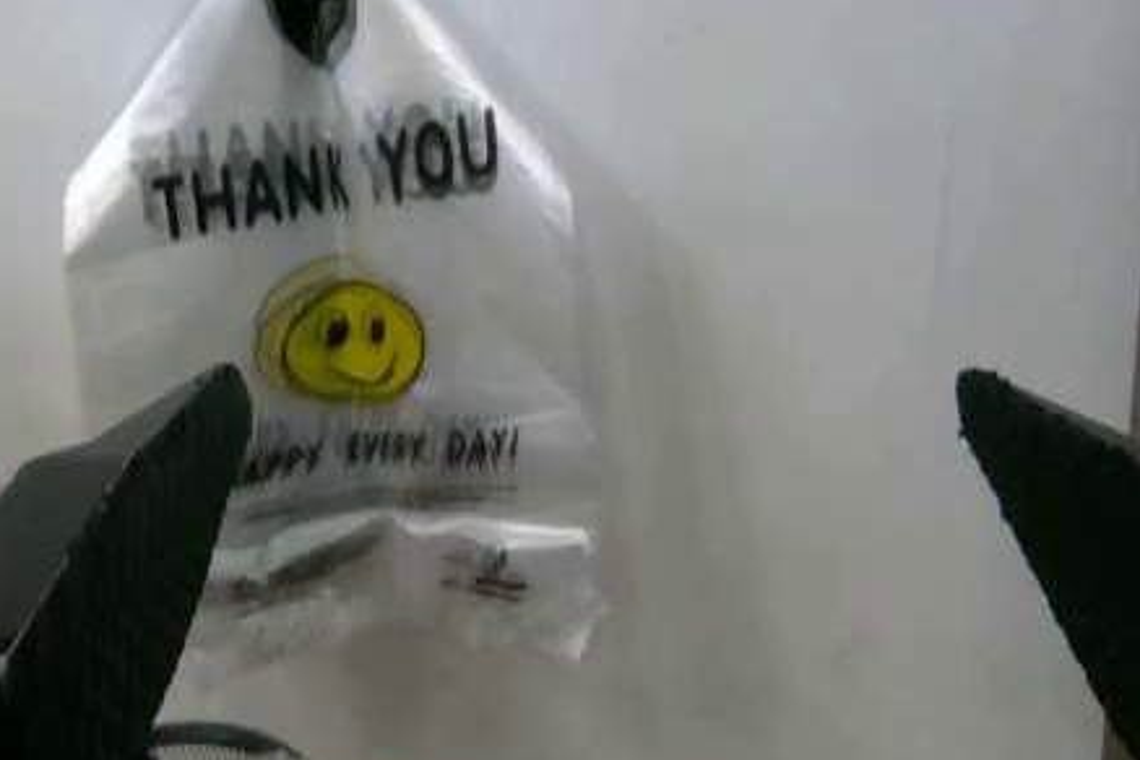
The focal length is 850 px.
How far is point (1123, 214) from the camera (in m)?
0.513
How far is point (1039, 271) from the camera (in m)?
0.527
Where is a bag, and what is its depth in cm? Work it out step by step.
Location: (313, 204)
Edges: (66, 236), (570, 198)
Apparent size = sqrt((570 - 66)**2 + (236 - 198)**2) = 505 px
Actual size ~ 30.5 cm
Distance = focal length * actual size / apparent size = 850 * 30.5 / 505 = 51.3 cm
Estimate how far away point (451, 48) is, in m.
0.506
